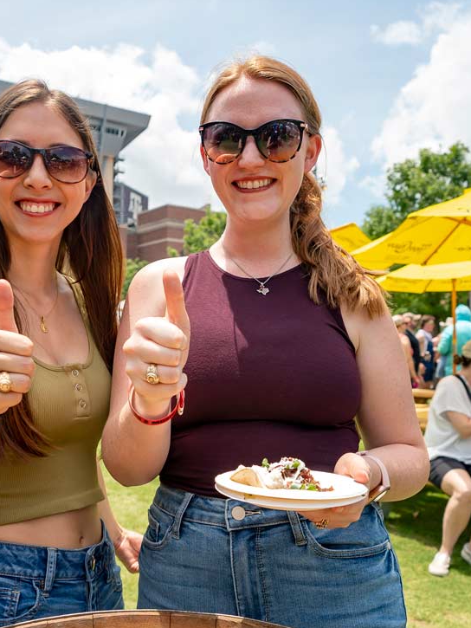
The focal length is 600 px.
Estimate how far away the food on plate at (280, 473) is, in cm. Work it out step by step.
Edge pixels: (229, 479), (321, 482)
Physical size ≈ 21.9 cm
Apparent size = √((321 - 229)² + (482 - 479)²) = 92 px
Depth = focal length × physical size / apparent size = 600 × 21.9 / 92 = 142.8 cm
